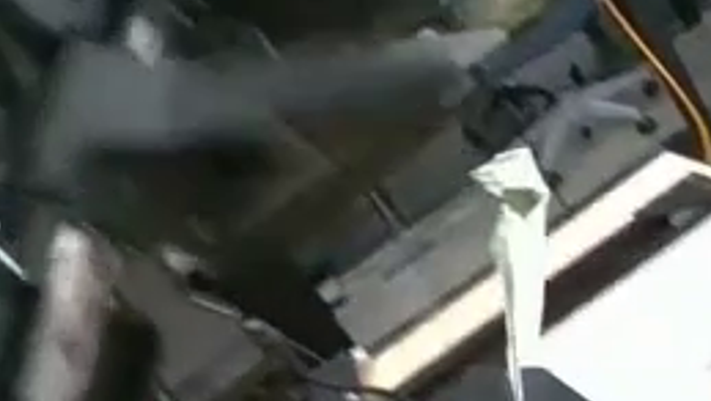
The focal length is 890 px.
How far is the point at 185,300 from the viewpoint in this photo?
24.07 inches

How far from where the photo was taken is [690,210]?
2.123 feet

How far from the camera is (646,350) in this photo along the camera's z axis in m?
0.492

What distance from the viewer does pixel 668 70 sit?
8.185 ft

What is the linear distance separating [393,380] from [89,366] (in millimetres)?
558

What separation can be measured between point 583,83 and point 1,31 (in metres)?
3.563

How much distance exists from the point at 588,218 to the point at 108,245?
0.629 meters

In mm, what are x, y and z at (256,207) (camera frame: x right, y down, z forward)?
(-21, 2, 198)

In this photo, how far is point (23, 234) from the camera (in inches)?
7.70

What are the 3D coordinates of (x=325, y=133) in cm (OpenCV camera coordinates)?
(-0.5, -1.3, 17.8)

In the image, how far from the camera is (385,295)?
3.461 metres

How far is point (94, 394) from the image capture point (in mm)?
199

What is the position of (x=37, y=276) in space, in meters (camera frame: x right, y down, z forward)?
(-0.067, 0.016, 0.195)

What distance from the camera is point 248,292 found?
3.351ft

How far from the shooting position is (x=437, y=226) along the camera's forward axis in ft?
12.195

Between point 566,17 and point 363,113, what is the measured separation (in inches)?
122.22
